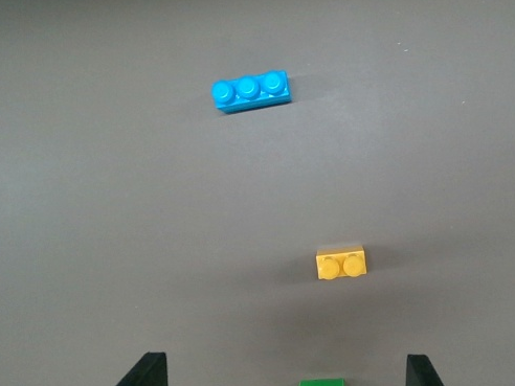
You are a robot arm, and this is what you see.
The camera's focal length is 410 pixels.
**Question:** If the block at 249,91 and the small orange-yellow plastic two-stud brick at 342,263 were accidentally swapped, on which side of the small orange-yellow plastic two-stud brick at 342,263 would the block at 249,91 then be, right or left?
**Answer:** right

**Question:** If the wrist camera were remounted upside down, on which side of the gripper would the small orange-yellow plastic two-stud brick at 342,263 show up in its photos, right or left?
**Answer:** left

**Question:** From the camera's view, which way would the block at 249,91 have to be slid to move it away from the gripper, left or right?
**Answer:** left

